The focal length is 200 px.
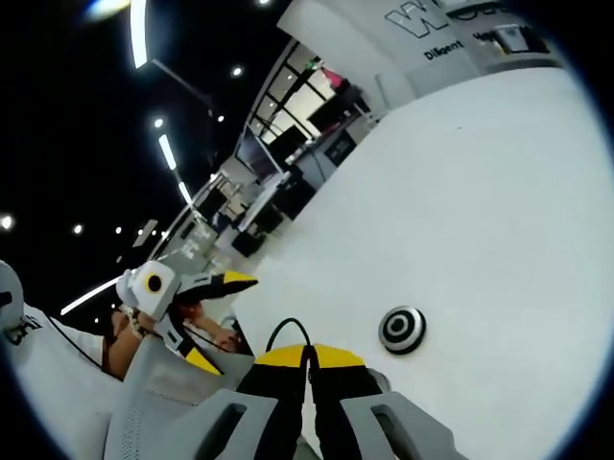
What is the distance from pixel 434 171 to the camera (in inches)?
11.39

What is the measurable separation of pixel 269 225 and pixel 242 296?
3.240 m

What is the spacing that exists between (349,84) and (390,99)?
2.461 ft

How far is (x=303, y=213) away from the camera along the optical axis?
626 millimetres

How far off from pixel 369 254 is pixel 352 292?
0.206ft

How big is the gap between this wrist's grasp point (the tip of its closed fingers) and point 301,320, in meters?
0.165

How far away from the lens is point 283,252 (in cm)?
52.1

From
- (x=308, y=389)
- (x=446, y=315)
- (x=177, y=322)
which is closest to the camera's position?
(x=446, y=315)

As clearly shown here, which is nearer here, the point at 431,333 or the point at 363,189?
the point at 431,333

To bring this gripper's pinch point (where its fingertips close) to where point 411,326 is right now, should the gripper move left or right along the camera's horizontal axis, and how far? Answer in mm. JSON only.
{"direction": "right", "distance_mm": 80}

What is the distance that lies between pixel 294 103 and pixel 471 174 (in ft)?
13.395

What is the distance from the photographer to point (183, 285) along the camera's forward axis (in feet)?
0.816

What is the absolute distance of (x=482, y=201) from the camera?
0.583 feet

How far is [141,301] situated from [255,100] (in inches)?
181.30

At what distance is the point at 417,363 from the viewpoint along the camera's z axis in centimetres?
13.1

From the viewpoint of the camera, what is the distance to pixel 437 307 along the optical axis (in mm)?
154

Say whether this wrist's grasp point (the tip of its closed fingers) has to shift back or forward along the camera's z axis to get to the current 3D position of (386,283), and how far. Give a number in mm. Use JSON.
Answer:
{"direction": "forward", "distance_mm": 96}

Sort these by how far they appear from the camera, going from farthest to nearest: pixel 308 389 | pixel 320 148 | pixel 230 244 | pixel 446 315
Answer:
pixel 230 244
pixel 320 148
pixel 308 389
pixel 446 315

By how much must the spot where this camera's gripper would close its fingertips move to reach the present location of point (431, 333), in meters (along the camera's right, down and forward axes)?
(0.103, 0.017, 0.017)

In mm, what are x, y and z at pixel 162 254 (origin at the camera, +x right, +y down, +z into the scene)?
(-4056, 304, 4541)

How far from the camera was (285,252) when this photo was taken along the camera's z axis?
51.3 centimetres

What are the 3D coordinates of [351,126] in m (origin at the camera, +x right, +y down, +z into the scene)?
(0.478, -1.339, 2.001)

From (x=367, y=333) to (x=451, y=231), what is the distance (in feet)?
0.492

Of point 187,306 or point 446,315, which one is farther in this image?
point 187,306

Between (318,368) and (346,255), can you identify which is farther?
(346,255)

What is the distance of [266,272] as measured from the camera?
512 mm

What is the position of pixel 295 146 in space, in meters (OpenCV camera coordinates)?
(-0.202, -1.349, 2.580)
